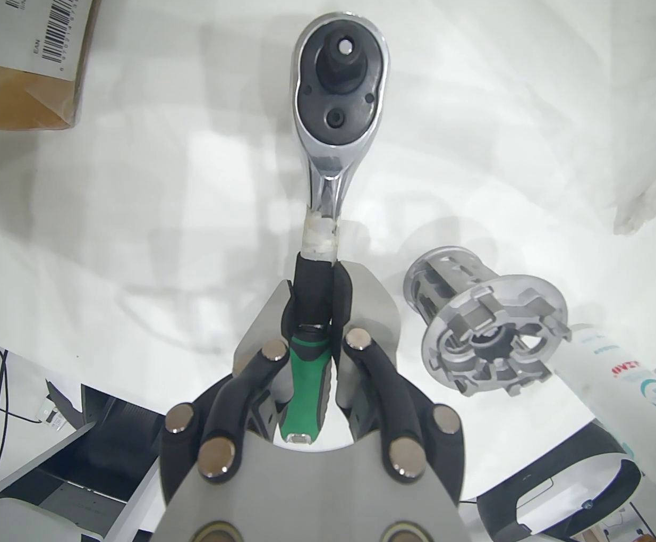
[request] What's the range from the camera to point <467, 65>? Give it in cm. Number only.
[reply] 10.9
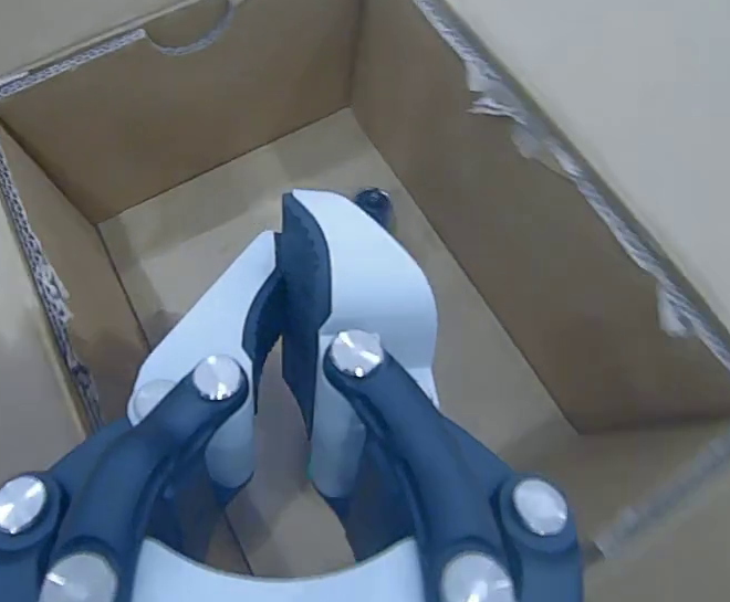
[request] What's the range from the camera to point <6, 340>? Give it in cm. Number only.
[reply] 18.9
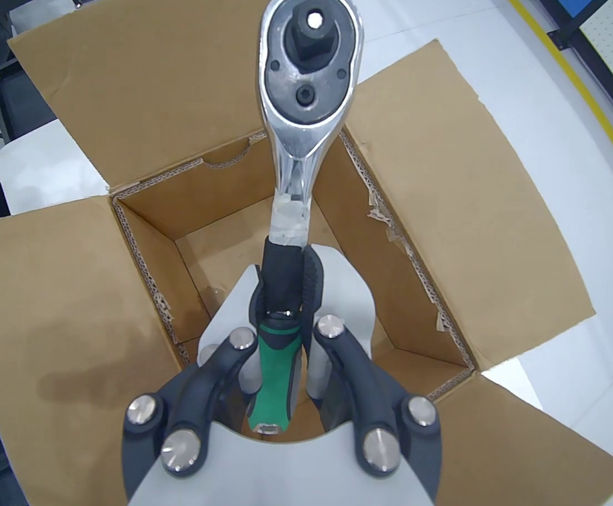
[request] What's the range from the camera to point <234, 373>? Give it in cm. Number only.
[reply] 7.6
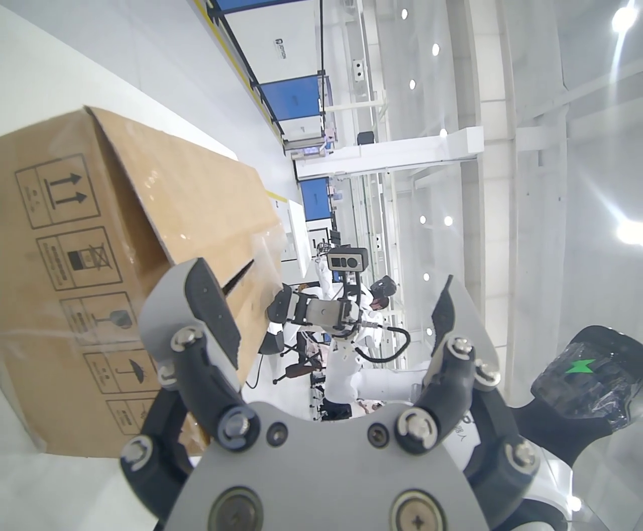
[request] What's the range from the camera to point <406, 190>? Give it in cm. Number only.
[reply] 622.2
